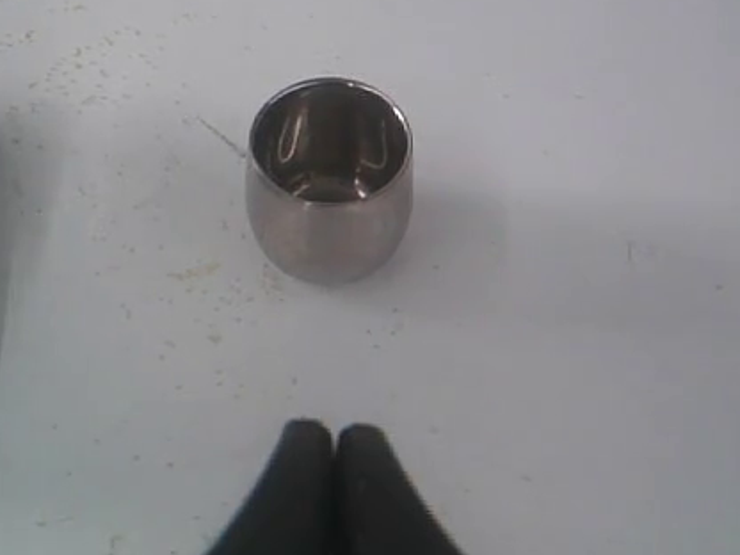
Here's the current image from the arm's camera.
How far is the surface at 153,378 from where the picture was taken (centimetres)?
About 38.8 cm
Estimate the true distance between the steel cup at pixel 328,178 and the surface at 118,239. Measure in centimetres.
About 10.7 cm
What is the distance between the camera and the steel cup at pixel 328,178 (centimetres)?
About 42.2 cm
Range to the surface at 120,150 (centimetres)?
About 45.1 cm
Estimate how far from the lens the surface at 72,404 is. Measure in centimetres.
About 38.0 cm
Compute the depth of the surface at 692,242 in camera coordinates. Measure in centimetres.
About 43.2 cm
